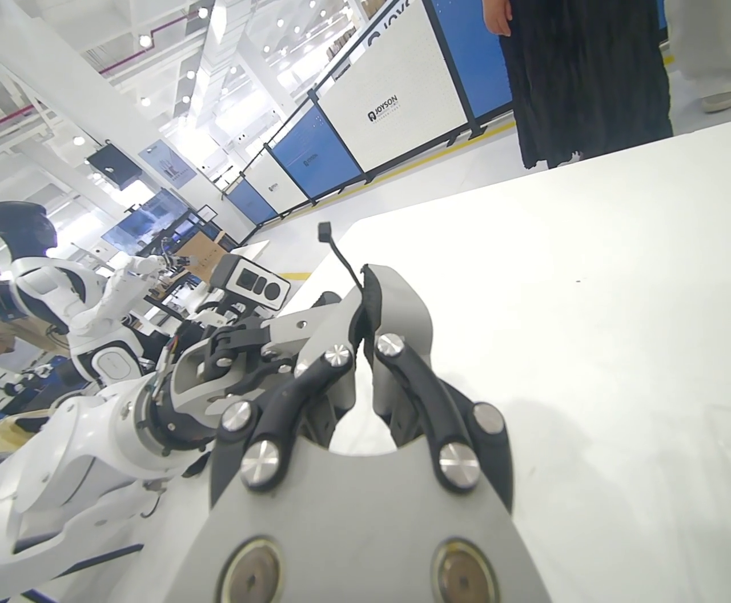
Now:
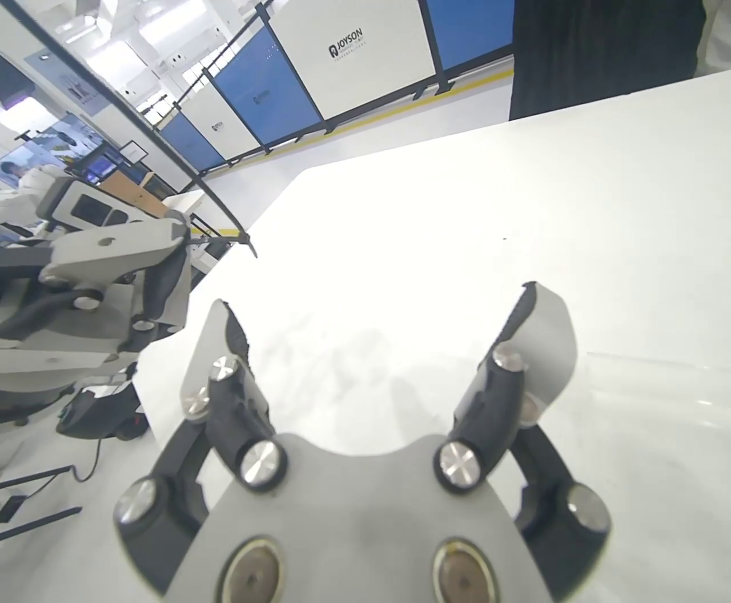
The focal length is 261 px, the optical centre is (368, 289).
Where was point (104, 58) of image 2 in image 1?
[188, 144]
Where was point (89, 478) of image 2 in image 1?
[152, 514]
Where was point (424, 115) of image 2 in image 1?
[460, 159]
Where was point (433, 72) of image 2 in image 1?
[465, 120]
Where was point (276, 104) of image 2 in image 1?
[322, 164]
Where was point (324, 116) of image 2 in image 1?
[364, 169]
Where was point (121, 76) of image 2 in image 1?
[200, 156]
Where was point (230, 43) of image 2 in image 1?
[285, 122]
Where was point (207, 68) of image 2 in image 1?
[267, 143]
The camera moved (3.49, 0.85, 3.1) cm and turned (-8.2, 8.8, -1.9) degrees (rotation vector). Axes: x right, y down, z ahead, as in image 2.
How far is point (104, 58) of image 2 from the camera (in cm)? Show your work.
Match in image 1: (188, 144)
Lens distortion: too large to triangulate
Depth ≈ 343.6 cm
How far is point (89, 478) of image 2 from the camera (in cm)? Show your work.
Match in image 1: (152, 514)
Lens distortion: too large to triangulate
Depth ≈ 147.1 cm
